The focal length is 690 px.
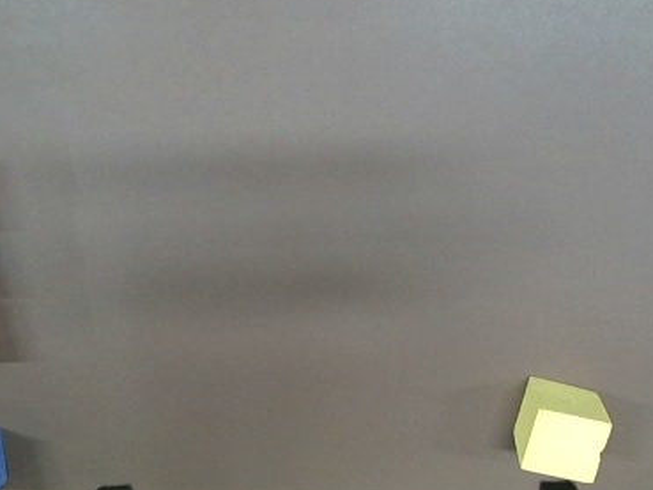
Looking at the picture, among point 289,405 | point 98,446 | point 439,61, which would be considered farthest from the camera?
point 98,446

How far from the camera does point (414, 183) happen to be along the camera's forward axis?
1.863 ft

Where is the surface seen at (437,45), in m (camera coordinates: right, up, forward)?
(0.088, 0.158, 0.535)

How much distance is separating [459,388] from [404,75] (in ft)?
0.920

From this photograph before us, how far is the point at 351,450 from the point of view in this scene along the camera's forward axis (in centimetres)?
64.8

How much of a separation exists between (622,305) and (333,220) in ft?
0.846

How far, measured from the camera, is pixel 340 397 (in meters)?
0.634

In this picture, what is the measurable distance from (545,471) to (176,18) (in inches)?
18.95

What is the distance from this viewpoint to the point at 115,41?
577 millimetres

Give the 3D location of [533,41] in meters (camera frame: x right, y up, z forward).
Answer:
(0.162, 0.159, 0.522)

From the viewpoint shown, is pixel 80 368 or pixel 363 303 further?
pixel 80 368

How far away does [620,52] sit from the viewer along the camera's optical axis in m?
0.513

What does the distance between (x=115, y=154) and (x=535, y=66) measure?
35.8 cm

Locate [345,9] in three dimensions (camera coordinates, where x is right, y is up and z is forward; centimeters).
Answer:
(1.6, 18.5, 53.9)

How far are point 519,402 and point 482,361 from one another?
0.053m

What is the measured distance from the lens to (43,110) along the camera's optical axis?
1.981ft

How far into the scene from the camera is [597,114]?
52.8 centimetres

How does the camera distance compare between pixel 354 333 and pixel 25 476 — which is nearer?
pixel 354 333

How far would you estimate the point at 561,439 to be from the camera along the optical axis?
0.548 meters

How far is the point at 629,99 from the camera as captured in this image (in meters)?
0.521

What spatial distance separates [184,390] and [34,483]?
0.203 m

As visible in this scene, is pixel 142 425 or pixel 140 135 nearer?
pixel 140 135

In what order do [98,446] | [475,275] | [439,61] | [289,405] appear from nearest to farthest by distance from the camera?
[439,61]
[475,275]
[289,405]
[98,446]
